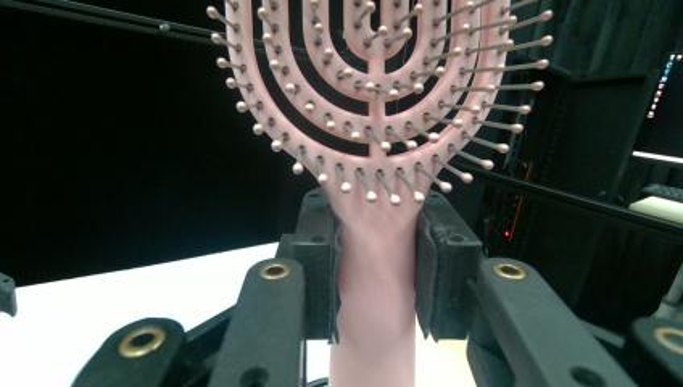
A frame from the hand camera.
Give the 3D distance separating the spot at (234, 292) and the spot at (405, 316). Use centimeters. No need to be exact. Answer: 40 centimeters.
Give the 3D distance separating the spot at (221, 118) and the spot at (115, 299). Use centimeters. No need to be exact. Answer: 68 centimeters.
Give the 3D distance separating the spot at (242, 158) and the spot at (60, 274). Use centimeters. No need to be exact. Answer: 56 centimeters.
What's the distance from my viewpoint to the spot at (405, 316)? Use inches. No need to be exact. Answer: 4 inches.
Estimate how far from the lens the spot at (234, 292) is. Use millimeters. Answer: 446 millimeters.
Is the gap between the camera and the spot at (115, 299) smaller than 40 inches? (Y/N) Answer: Y.
